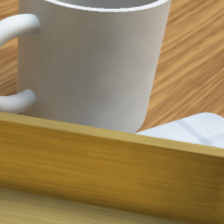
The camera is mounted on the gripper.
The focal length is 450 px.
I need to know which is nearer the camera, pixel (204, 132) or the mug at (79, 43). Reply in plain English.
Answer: Checking pixel (204, 132) against the mug at (79, 43), the one with less depth is the mug at (79, 43).
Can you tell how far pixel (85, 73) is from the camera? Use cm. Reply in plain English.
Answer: In this image, the depth of pixel (85, 73) is roughly 21.8 cm.
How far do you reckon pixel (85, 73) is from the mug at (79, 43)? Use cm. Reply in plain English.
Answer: The real-world distance between pixel (85, 73) and the mug at (79, 43) is approximately 1.6 cm.
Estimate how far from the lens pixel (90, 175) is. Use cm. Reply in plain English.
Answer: The depth of pixel (90, 175) is 19.5 cm.
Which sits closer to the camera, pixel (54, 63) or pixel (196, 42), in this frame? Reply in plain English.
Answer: Checking pixel (54, 63) against pixel (196, 42), the one with less depth is pixel (54, 63).
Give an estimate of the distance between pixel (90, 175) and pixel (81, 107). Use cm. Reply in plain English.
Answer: The vector from pixel (90, 175) to pixel (81, 107) has a length of 4.6 cm.
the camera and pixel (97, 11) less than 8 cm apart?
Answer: no
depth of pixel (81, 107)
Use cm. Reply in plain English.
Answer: In camera coordinates, pixel (81, 107) has a depth of 22.9 cm.
